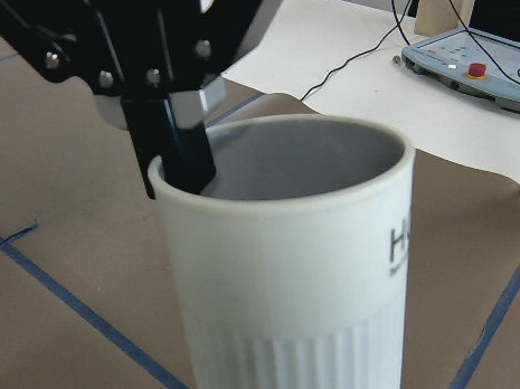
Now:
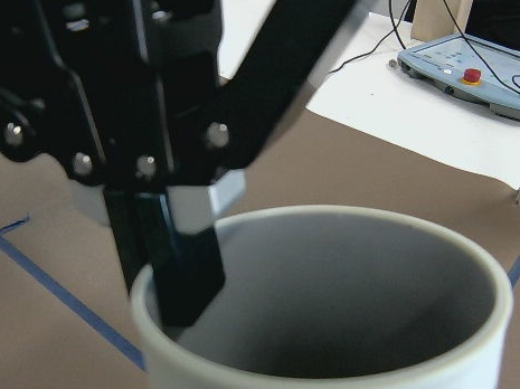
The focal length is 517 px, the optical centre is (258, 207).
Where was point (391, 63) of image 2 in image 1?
[396, 59]
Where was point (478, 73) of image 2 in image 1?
[482, 67]
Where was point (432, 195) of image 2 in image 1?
[437, 192]
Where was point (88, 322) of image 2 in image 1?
[97, 328]
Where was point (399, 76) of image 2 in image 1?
[403, 72]
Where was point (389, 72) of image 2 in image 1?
[393, 68]
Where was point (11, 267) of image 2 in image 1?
[20, 275]
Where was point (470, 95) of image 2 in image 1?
[475, 90]
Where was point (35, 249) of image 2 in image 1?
[43, 256]
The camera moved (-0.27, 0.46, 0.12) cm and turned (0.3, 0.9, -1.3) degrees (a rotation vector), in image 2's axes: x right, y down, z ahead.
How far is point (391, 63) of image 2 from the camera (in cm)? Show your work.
Same point in image 1: (396, 59)
Lens distortion: small
Corrected for the turn = (396, 59) rotated by (-0.3, -0.9, 1.3) degrees = (390, 66)
Parallax in y = 66 - 63 = 3 px, too small to triangulate
Estimated depth ≈ 106.3 cm
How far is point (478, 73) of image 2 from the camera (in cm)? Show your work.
Same point in image 1: (482, 67)
Lens distortion: small
Corrected for the turn = (482, 67) rotated by (-0.3, -0.9, 1.3) degrees = (475, 76)
Parallax in x = 475 - 478 = -3 px, too small to triangulate
Estimated depth ≈ 91.7 cm
